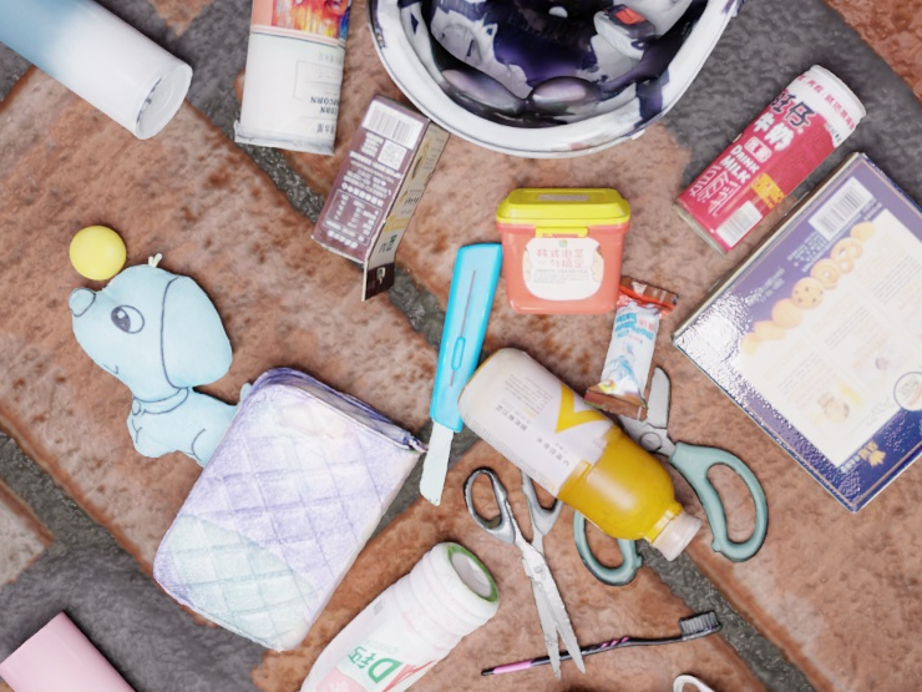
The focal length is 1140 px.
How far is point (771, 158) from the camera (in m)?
0.757
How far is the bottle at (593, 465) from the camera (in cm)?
81.1
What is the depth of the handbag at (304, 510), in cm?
85.2
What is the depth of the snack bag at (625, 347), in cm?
81.1
